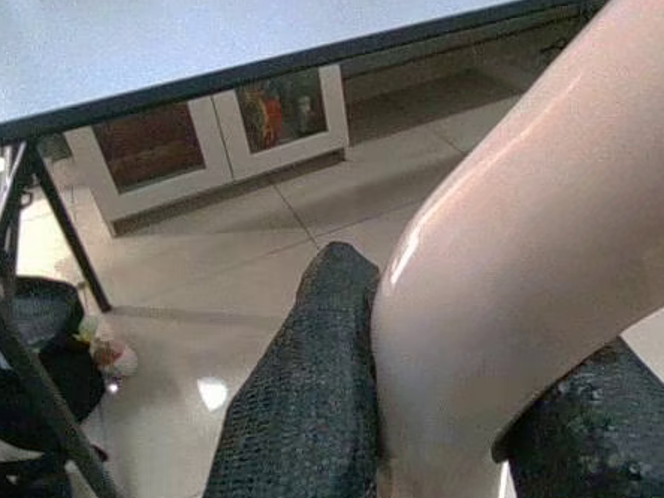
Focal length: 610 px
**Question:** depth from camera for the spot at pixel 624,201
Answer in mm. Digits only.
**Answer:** 54

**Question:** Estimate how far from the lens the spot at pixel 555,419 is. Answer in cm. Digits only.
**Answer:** 6.1

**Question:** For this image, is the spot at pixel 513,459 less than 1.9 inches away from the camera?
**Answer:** No.

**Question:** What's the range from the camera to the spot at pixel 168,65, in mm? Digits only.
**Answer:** 585

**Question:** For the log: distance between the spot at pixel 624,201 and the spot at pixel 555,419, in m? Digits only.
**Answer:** 0.023

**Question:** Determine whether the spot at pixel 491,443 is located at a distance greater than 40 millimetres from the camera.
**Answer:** Yes.

